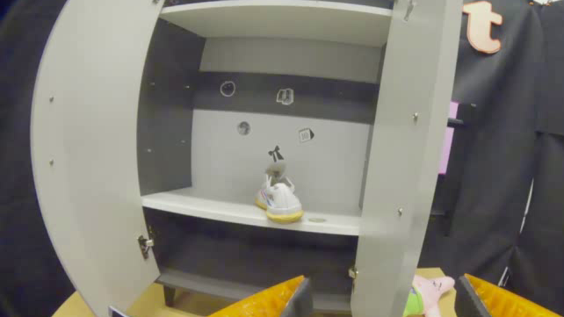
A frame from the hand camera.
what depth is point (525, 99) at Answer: Point (525, 99) appears at a camera distance of 78.6 centimetres.
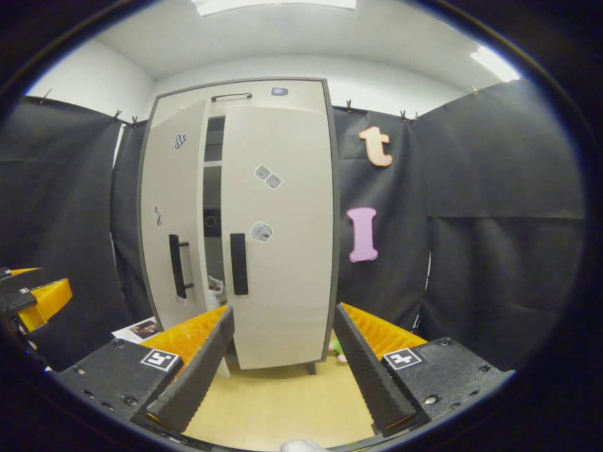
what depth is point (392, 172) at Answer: Point (392, 172) appears at a camera distance of 106.0 centimetres.
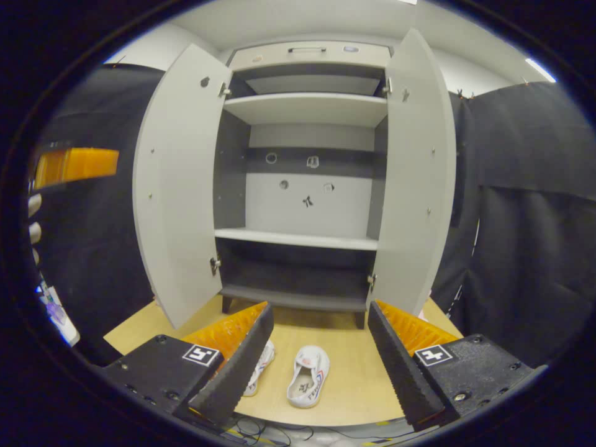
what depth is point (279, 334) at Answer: Point (279, 334) appears at a camera distance of 53.3 centimetres.
